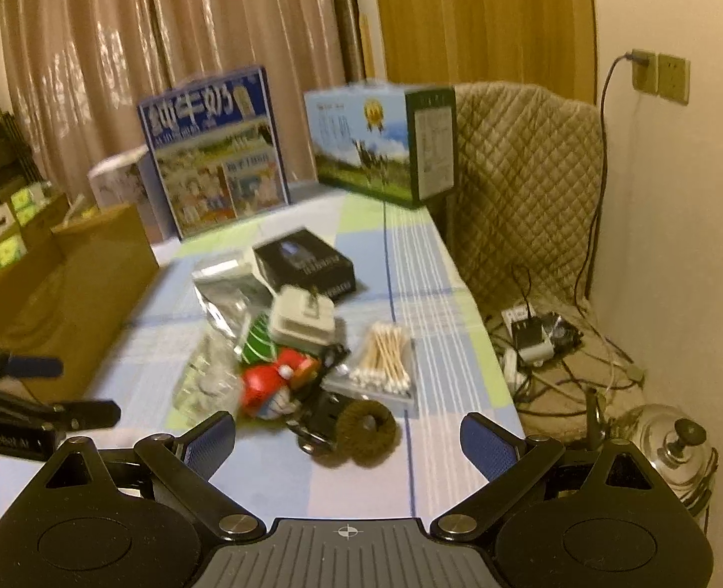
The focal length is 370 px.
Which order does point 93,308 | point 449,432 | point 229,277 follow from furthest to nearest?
point 229,277 > point 93,308 > point 449,432

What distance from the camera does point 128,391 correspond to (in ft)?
1.14

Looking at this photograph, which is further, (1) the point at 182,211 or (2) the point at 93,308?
(1) the point at 182,211

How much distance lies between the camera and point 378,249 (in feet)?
1.72

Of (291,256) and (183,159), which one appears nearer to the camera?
(291,256)

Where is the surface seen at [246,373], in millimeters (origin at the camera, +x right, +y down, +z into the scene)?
(-95, 65, 293)

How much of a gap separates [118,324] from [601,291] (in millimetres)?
1020

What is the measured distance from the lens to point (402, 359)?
0.32 meters

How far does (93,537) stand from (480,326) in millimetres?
374

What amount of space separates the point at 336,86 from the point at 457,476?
1.49m

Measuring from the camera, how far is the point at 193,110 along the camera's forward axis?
1.737 ft

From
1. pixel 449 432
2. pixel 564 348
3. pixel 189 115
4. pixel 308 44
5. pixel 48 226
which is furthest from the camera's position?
pixel 308 44

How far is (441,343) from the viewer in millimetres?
360

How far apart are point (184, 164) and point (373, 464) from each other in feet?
1.87

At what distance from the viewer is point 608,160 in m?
0.70

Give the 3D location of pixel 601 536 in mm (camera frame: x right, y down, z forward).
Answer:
(42, 40, 43)

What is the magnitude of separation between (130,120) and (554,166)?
174.4cm

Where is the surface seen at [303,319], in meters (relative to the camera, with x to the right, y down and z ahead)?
(-0.055, 0.024, 0.348)

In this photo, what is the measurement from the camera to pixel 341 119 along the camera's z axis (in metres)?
0.63

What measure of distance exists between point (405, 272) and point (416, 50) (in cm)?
51.5

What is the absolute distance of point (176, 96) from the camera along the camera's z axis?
50.4 centimetres

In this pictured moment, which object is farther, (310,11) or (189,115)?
(310,11)

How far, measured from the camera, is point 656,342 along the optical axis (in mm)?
598
